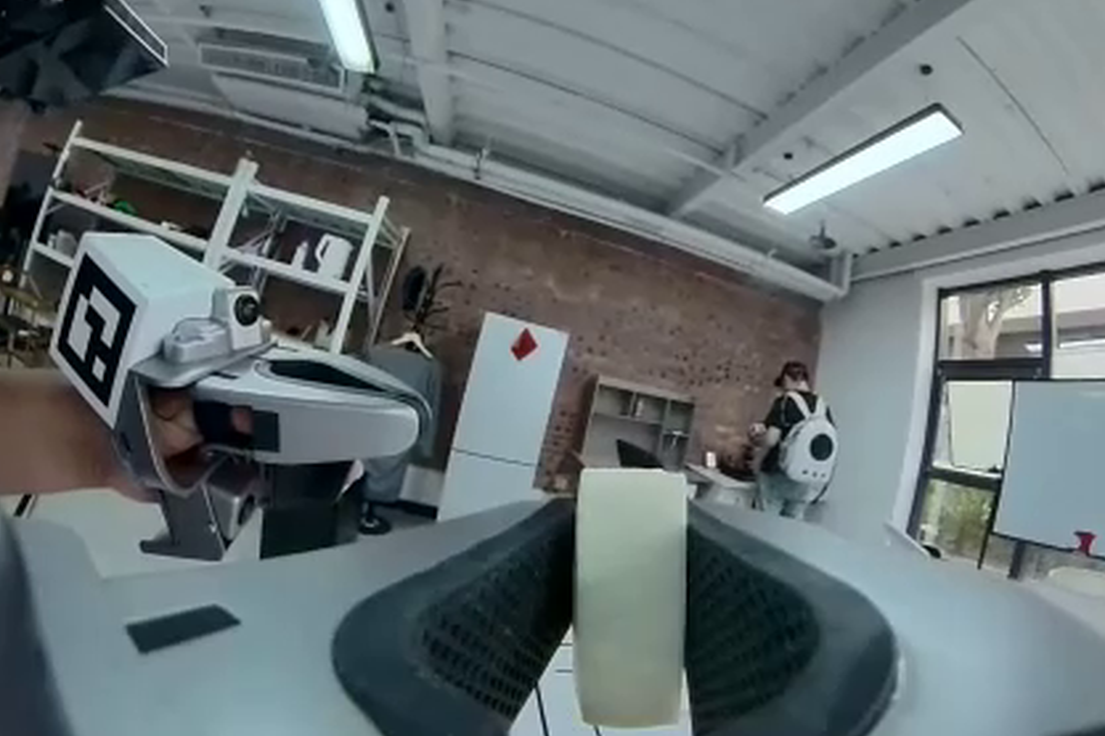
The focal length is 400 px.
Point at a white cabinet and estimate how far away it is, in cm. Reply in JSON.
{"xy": [486, 395], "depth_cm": 229.2}
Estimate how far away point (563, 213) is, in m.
3.197
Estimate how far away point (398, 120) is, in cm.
244.1
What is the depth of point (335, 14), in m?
1.330
